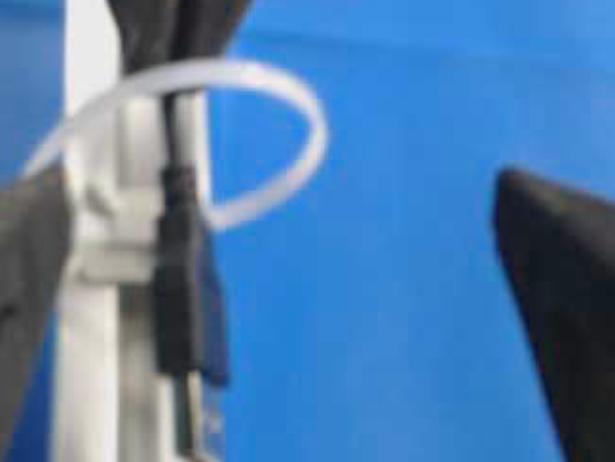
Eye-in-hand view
Q: Which one is farther, camera-wise: point [61, 424] or point [409, 151]?
A: point [409, 151]
Q: How far away does point [27, 19] sit from the point where this was shot in centimetres?
A: 29.6
Q: Calculate the distance from point [409, 151] to point [287, 52]. Report lengths in centimetres.
A: 4.1
Q: How far back from the lens is point [390, 253] in centimetres?
A: 28.1
Q: Less than 10 cm from the camera: is that where point [591, 177] is? Return a boolean.
A: false
Q: Can you tell how far point [281, 270] is from the camera in centimetres?
A: 27.1
